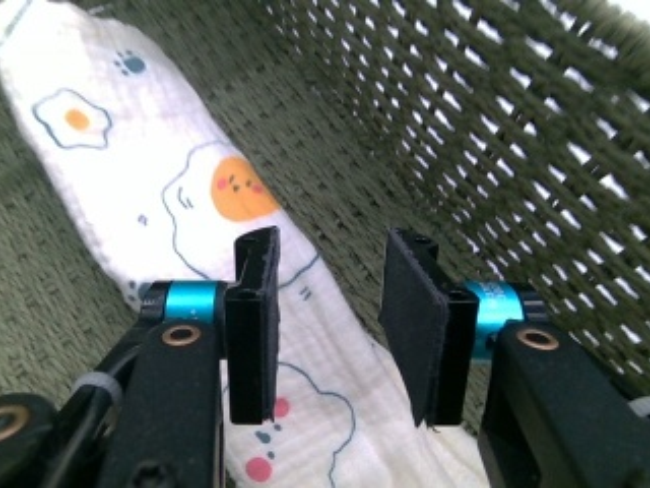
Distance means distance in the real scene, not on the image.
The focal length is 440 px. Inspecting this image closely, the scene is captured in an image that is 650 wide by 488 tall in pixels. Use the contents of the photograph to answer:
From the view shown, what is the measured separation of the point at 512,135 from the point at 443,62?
3.6cm

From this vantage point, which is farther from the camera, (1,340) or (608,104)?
(1,340)

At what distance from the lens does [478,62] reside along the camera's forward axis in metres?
0.143

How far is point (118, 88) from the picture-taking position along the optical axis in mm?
188

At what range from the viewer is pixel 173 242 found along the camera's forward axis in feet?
0.567

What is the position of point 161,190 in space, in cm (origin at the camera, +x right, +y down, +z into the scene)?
(-6.9, -2.3, 18.0)

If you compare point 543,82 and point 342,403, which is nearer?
point 543,82

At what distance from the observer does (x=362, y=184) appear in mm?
218

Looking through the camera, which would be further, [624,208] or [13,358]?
[13,358]

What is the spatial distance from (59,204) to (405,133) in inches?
6.56

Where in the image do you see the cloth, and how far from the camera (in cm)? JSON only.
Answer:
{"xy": [165, 171], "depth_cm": 18.3}

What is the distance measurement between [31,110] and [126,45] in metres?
0.057

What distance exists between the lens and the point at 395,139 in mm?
208

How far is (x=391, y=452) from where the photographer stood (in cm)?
16.3

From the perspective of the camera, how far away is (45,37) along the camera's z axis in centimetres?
17.9

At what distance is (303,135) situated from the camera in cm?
22.7

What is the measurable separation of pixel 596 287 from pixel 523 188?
4.1cm

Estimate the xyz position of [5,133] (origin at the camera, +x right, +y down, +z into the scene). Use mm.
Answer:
(-169, -58, 218)

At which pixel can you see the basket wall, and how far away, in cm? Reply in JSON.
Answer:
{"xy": [516, 153], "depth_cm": 15.1}
